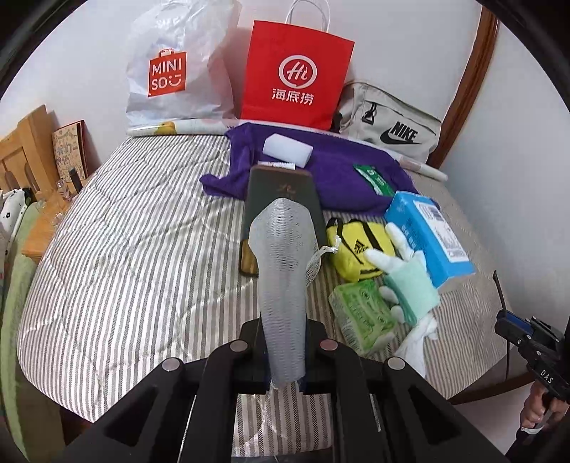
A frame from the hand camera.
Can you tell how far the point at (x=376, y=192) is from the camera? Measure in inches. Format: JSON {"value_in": 14.5}
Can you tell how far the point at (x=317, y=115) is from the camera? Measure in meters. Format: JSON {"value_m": 0.461}
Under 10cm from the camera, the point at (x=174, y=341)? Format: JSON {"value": false}
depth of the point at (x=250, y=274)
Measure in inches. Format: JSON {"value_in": 8.7}
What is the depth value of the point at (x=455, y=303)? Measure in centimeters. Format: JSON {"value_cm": 25.6}
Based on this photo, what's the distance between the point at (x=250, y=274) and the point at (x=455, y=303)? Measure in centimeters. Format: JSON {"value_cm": 31.2}
